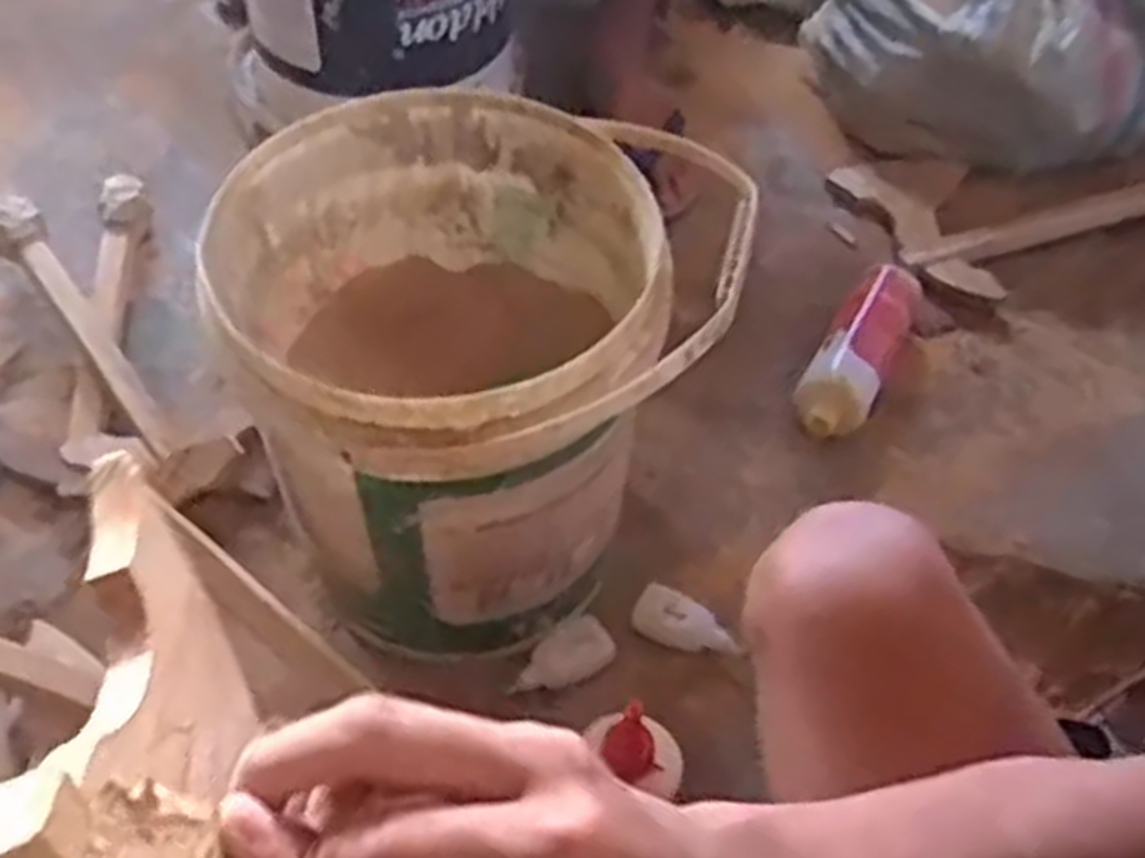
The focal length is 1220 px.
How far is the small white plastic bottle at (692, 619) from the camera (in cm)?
97.8
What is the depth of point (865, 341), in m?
1.097
